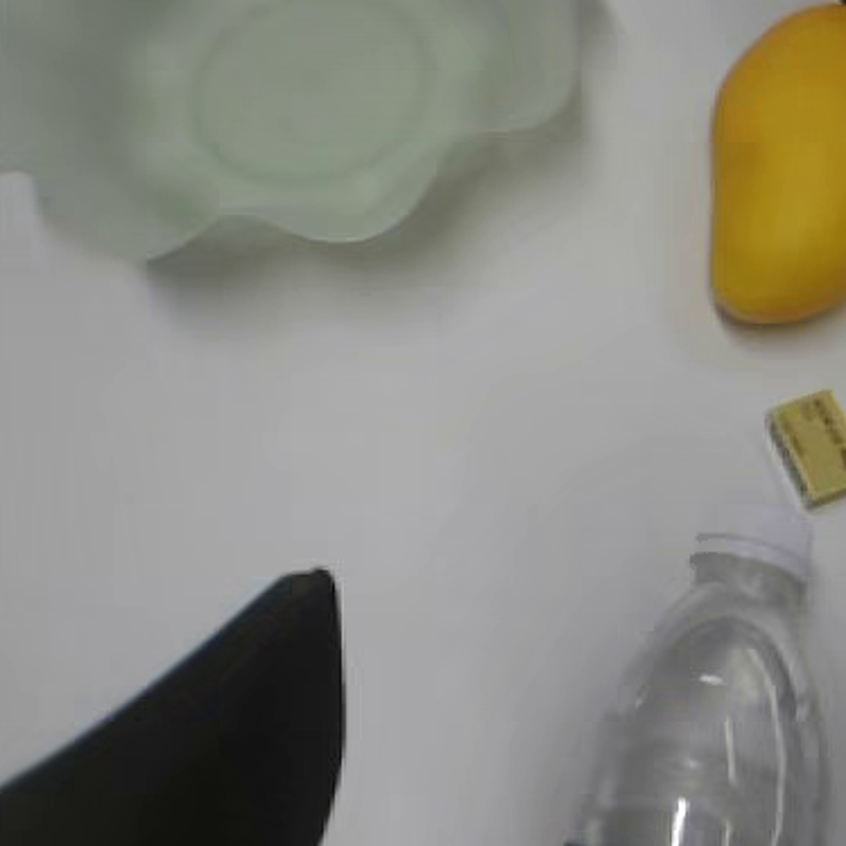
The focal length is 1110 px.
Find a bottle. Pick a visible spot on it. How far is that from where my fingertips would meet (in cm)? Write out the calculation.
Where the fingertips would meet: at (607, 683), depth ≈ 12.0 cm
Bottle: at (695, 838), depth ≈ 25.8 cm
Ahead = object depth − fingertip depth = 25.8 − 12.0 = 13.8 cm
Right of the fingertips ≈ 2.3 cm
Down from the fingertips ≈ 7.6 cm
Straight-line distance = √(ahead² + right² + down²) = √(13.8² + 2.3² + 7.6²) = 15.9 cm
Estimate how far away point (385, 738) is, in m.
0.322
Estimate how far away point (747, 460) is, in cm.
35.3
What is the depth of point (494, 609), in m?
0.336
